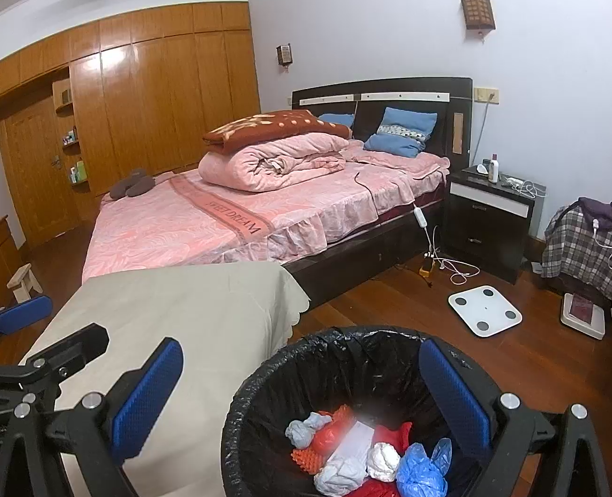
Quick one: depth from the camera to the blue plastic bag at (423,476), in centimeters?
24.7 centimeters
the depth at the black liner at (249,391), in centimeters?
30.2 centimeters
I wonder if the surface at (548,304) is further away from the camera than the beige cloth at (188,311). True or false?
true
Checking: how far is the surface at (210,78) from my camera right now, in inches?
114.9 inches
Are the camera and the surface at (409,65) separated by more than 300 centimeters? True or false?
false
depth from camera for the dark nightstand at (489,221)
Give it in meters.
1.225 meters
